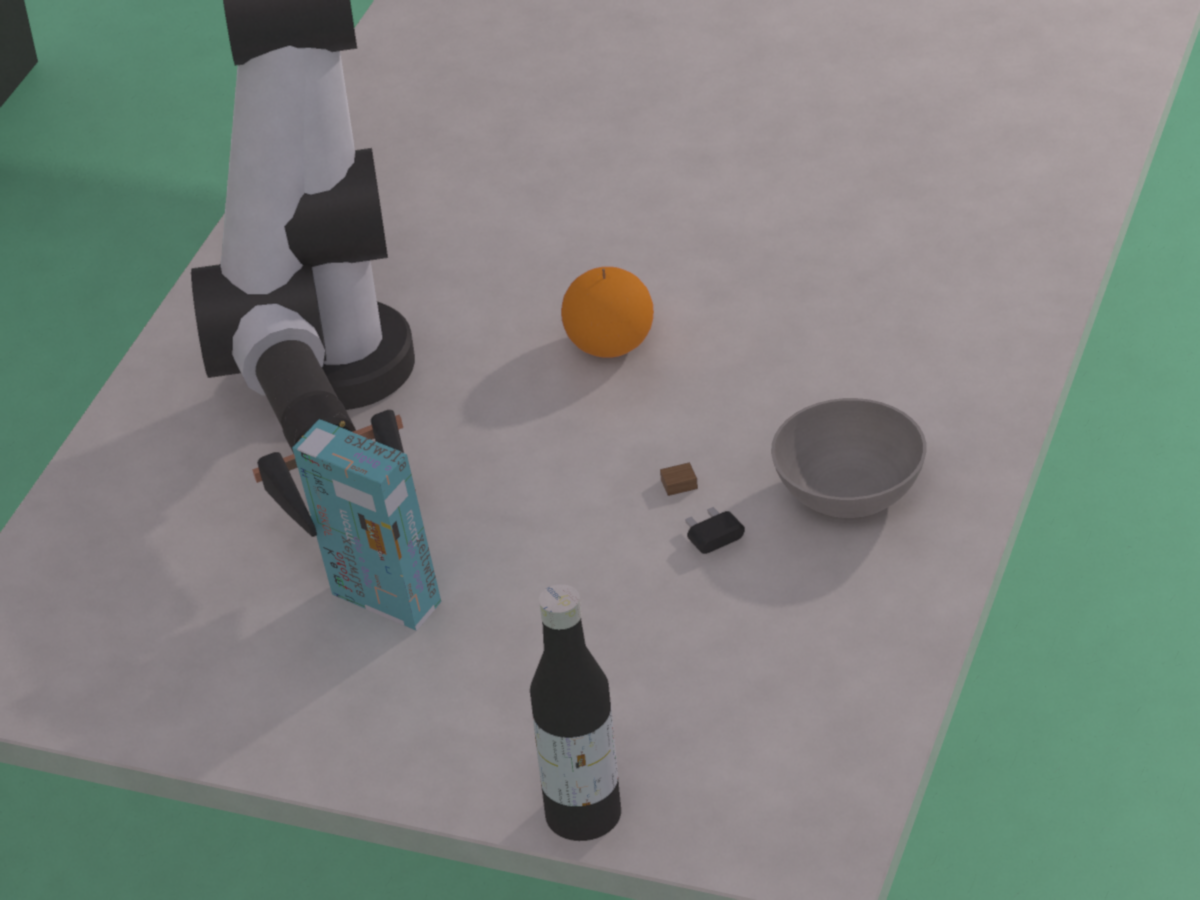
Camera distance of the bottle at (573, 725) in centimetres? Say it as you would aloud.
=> two hundred thirty-seven centimetres
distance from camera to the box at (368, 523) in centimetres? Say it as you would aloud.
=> two hundred fifty-seven centimetres
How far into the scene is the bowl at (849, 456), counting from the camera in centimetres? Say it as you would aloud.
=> two hundred seventy-six centimetres
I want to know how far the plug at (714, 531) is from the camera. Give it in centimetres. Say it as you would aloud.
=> two hundred sixty-eight centimetres
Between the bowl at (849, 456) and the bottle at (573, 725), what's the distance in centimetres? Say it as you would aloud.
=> fifty centimetres
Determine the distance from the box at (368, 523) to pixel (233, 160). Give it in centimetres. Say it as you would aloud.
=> thirty-eight centimetres
